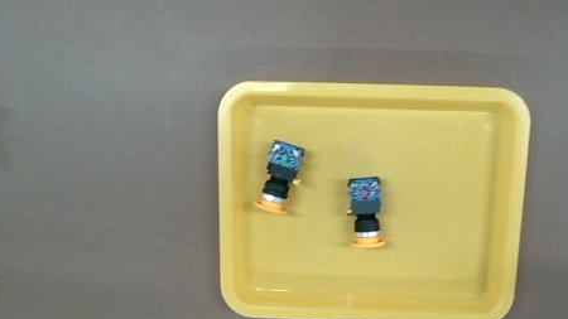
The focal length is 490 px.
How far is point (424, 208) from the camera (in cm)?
56.3
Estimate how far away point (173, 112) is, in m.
0.556
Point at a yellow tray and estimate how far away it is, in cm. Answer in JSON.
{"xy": [444, 149], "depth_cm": 55.1}
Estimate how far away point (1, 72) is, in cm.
55.5
